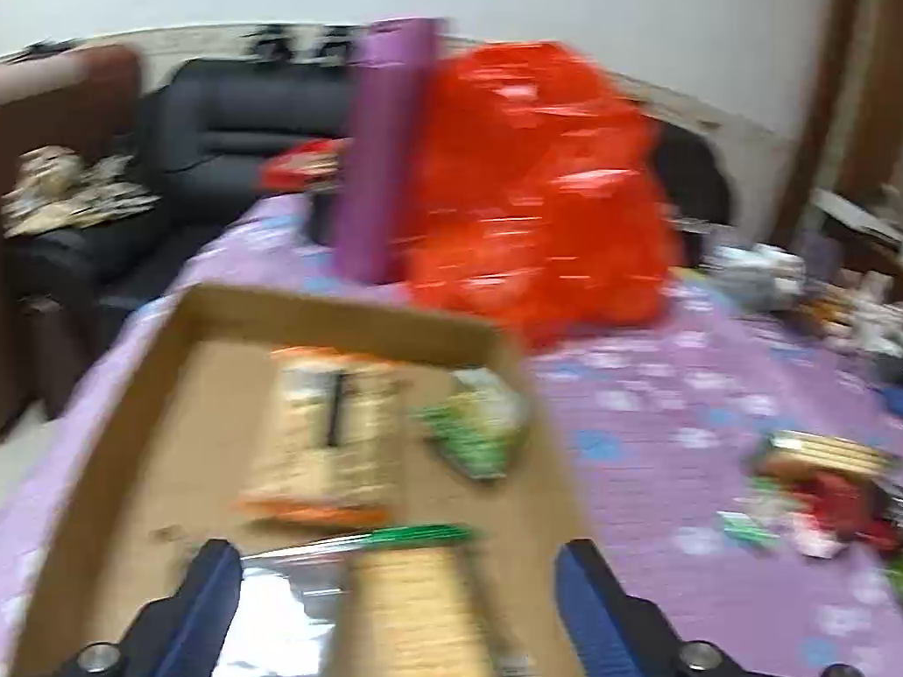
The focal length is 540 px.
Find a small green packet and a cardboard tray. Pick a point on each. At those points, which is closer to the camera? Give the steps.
Small green packet: pixel (477, 423), depth ≈ 27.6 cm
Cardboard tray: pixel (333, 309), depth ≈ 32.5 cm
Compare the depths: 27.6 < 32.5
Closer to the camera: small green packet
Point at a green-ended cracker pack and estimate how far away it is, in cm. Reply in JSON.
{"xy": [447, 664], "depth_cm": 16.9}
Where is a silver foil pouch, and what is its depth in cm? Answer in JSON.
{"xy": [263, 664], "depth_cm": 15.5}
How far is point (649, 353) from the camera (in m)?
0.41
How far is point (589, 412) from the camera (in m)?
0.34
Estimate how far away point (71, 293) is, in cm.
105.0
